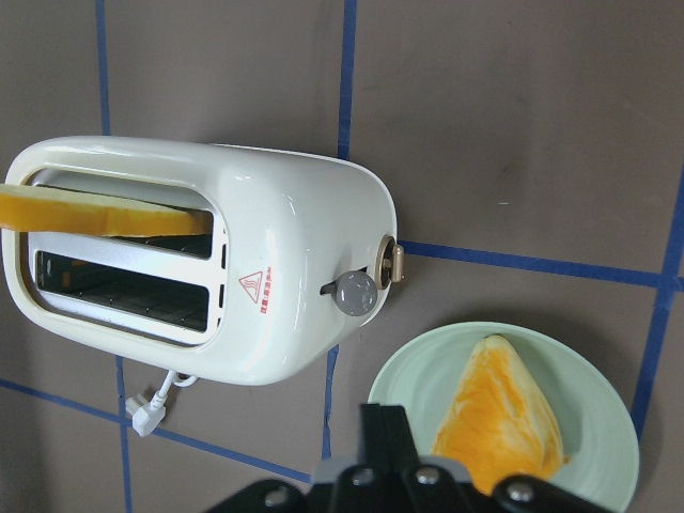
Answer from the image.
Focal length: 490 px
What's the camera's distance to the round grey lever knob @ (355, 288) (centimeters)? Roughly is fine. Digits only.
26
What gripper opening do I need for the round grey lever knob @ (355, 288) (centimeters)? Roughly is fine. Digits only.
2
